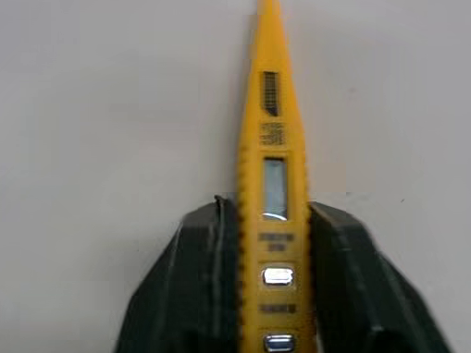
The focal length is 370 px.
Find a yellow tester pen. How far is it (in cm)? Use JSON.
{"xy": [278, 346], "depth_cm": 7.8}
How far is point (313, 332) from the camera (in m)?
0.080
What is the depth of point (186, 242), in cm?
6.8
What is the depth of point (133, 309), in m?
0.061
